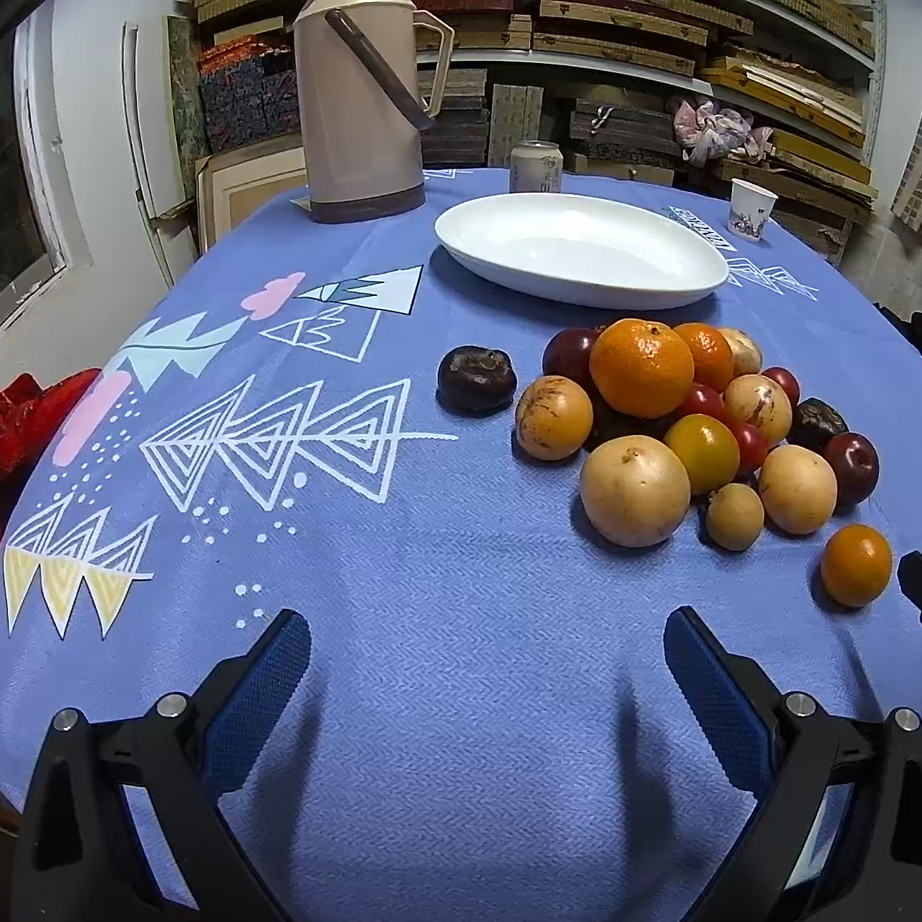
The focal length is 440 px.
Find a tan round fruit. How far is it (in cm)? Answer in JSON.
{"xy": [631, 483], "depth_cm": 15.5}
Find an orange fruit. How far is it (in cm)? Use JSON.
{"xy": [639, 363], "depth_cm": 16.9}
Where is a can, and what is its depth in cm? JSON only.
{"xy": [536, 162], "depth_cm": 41.3}
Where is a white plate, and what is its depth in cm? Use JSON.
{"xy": [559, 247], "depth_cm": 36.6}
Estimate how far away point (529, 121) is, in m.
1.058
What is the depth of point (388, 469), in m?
0.199
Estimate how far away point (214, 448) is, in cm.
20.8
